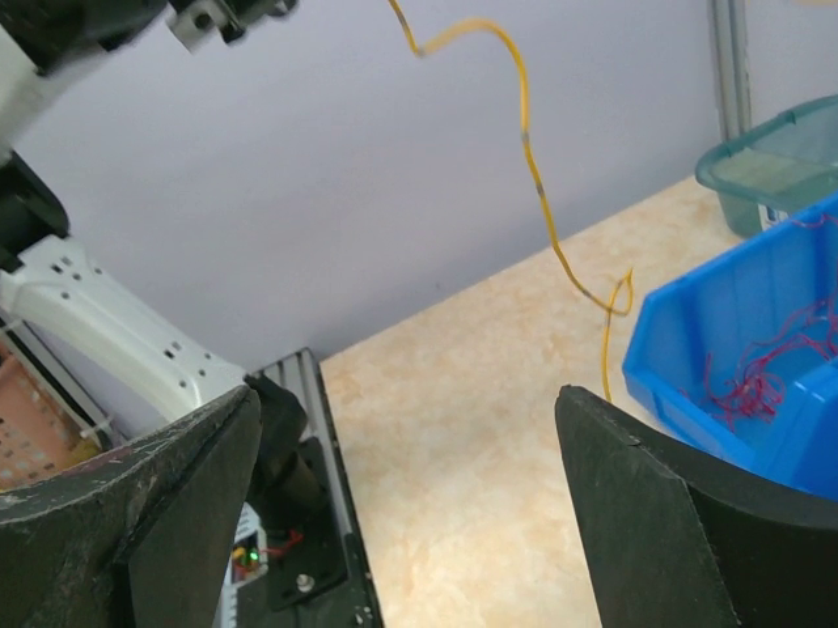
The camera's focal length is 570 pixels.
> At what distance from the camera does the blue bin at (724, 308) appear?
Roughly 47.8 centimetres
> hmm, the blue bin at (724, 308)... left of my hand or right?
Right
